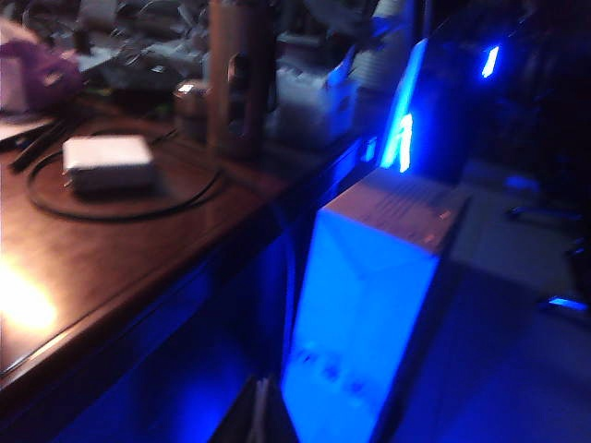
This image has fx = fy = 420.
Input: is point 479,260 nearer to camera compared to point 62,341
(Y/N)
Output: N
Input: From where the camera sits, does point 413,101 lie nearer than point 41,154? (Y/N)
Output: N
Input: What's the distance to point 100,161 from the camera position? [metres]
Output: ~0.417 metres
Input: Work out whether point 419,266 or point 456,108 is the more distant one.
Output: point 456,108
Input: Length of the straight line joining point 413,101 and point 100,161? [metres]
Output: ~0.505 metres
